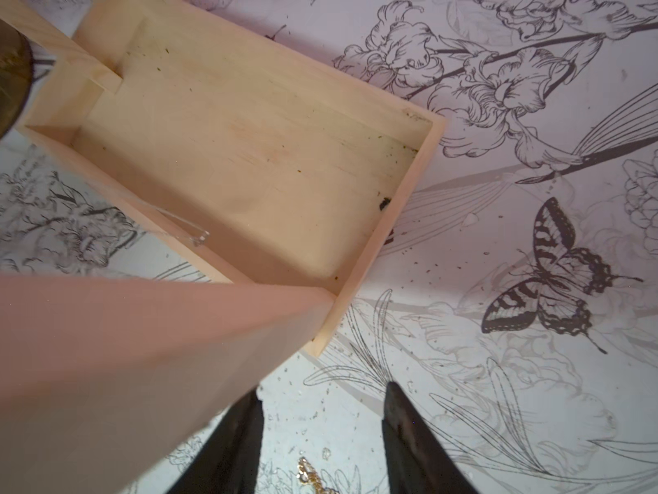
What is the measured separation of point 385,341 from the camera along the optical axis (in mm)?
189

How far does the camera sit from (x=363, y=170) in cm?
20.5

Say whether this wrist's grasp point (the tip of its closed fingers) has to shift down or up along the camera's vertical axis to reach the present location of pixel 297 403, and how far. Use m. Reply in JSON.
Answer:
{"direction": "down", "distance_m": 0.051}

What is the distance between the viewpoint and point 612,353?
16.9 centimetres

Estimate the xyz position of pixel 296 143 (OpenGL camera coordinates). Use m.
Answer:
(-0.026, 0.076, -0.217)

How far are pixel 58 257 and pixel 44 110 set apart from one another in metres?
0.118

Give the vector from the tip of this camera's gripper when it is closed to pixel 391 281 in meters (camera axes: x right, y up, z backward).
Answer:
(0.046, 0.027, -0.098)

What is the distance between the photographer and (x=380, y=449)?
7.13 inches

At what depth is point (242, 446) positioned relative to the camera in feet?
0.242

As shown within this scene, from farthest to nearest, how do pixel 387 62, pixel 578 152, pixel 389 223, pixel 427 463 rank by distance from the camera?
pixel 387 62, pixel 578 152, pixel 389 223, pixel 427 463

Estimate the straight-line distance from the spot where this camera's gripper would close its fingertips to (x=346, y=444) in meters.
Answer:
0.115

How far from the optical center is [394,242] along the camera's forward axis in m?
0.197

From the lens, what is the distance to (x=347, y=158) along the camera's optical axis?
208 millimetres

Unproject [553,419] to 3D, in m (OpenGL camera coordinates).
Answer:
(0.132, -0.095, -0.169)

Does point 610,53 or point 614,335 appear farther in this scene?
point 610,53

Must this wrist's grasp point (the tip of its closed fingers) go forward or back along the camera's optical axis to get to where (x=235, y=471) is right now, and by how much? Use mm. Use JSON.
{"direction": "back", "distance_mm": 27}

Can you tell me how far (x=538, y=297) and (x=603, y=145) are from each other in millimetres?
102

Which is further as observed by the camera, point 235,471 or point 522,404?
point 522,404

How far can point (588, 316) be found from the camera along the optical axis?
6.83 inches

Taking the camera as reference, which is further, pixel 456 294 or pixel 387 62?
pixel 387 62

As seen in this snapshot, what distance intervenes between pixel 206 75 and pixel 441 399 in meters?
0.299

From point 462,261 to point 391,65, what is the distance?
0.148 metres

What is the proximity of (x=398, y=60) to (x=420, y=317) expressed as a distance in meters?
0.181

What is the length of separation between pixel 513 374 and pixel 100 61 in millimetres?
404

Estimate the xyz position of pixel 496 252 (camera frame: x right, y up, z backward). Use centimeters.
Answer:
(11.0, -0.3, -18.6)

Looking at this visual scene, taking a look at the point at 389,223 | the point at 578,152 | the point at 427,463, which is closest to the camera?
the point at 427,463

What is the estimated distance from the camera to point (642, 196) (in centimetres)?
17.7
